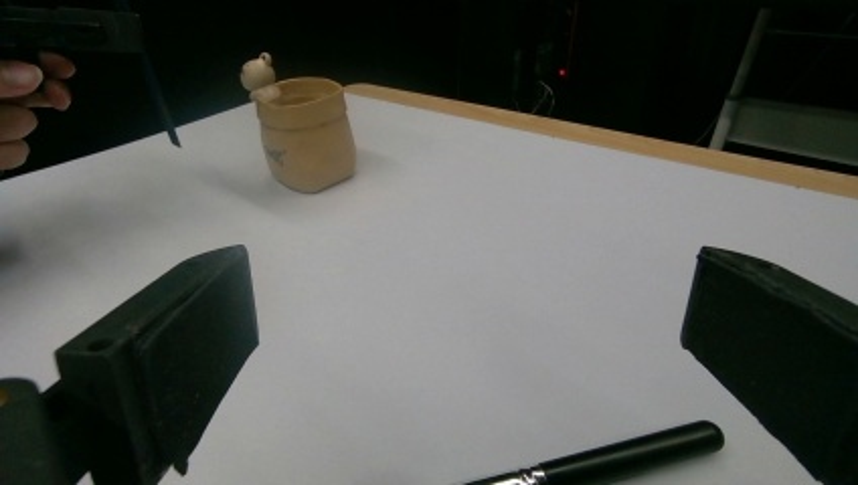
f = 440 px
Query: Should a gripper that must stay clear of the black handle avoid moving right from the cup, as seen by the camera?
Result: yes
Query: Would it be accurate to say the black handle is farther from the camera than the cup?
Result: no
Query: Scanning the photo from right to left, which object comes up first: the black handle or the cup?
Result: the black handle
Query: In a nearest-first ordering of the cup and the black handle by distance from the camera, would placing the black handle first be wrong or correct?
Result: correct
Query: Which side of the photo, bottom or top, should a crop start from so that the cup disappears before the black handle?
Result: top
